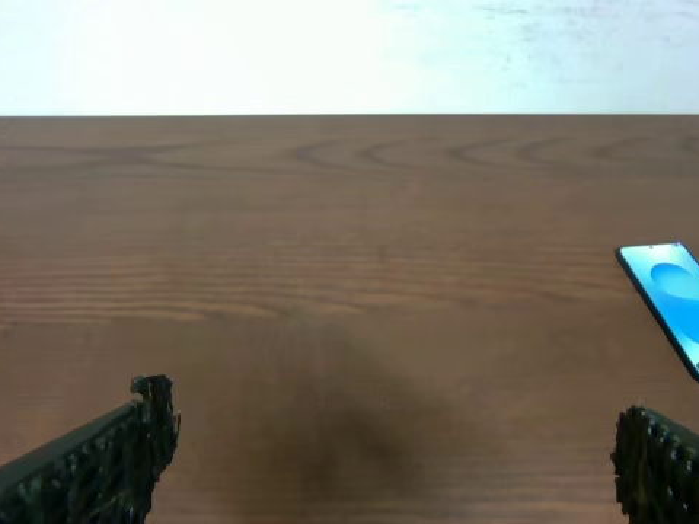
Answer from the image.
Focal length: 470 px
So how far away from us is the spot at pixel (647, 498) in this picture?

Around 8.0 cm.

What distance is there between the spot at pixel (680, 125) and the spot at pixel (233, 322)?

approx 66.9 cm

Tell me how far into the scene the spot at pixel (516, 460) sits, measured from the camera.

Depth: 32.3 cm.

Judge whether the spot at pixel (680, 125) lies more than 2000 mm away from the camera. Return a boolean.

False

